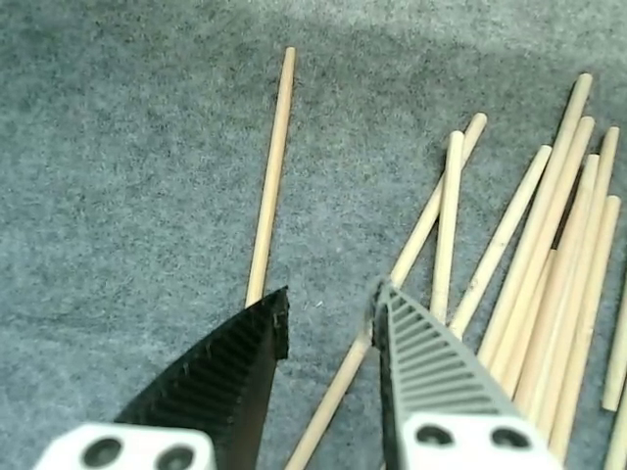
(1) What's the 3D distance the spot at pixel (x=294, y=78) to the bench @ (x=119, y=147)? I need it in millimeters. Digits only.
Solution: 74
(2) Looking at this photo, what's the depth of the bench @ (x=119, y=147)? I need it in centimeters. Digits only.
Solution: 17.3
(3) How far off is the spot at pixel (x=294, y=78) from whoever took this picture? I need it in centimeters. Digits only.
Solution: 17.6
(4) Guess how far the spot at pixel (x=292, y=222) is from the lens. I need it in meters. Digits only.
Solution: 0.167
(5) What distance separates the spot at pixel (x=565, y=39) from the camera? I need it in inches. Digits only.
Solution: 7.0
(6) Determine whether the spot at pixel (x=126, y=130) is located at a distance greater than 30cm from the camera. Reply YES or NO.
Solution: NO
